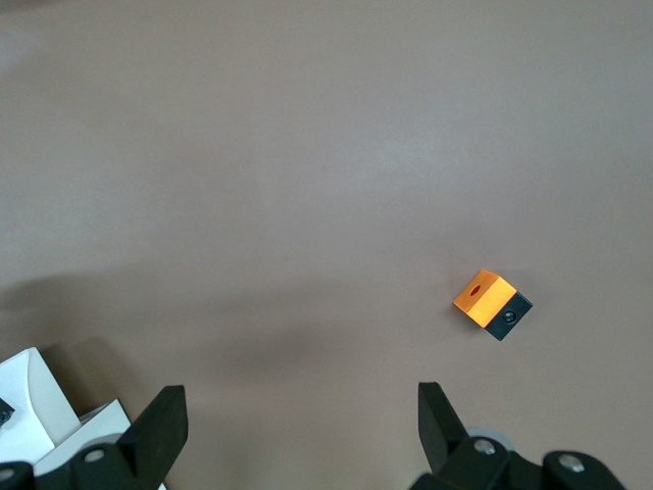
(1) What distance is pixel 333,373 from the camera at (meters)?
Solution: Pixel 333,373 lies at roughly 0.656 metres from the camera.
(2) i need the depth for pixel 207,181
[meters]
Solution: Pixel 207,181 is at a depth of 0.634 metres.
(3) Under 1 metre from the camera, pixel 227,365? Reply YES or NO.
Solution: YES
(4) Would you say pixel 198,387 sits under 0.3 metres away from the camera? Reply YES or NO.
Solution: NO
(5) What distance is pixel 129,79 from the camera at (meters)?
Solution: The camera is separated from pixel 129,79 by 0.623 metres.
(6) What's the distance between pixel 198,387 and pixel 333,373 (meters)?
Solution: distance from pixel 198,387 to pixel 333,373 is roughly 0.231 metres
